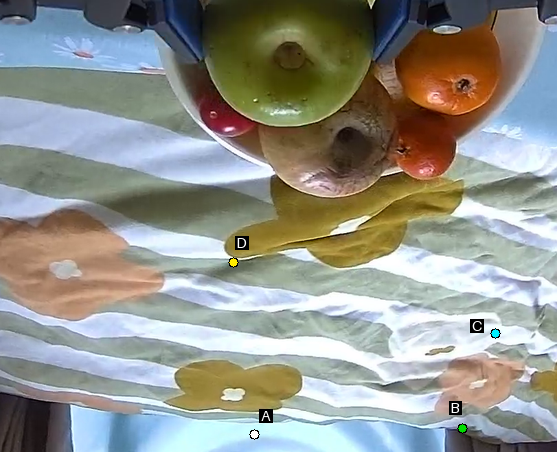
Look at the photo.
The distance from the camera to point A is 140.0 cm.
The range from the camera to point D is 71.6 cm.
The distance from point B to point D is 107.2 cm.
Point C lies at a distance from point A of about 77.4 cm.
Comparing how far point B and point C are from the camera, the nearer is point C.
